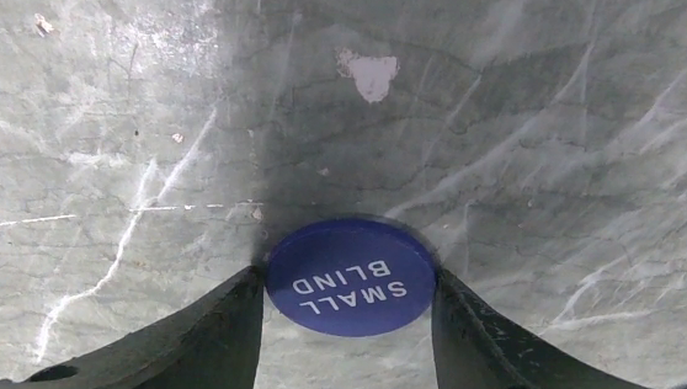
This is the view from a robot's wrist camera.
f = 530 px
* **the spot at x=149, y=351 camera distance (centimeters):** 9
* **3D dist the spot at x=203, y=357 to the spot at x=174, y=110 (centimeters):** 5
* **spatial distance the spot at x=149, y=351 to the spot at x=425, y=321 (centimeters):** 10
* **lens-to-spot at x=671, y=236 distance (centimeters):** 13
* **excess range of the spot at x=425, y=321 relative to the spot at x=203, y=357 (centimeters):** 7
